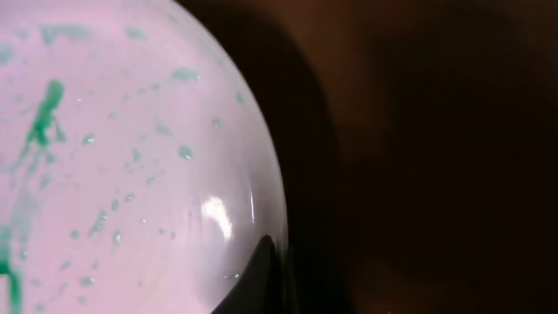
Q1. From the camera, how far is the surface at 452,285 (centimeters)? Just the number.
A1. 12.2

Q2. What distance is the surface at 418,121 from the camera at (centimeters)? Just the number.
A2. 13.0

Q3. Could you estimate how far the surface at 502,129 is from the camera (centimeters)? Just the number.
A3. 12.6

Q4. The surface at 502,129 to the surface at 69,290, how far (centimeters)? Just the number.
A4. 21.1

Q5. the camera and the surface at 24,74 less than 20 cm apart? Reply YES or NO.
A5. YES

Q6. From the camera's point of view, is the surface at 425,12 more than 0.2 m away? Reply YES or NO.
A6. NO

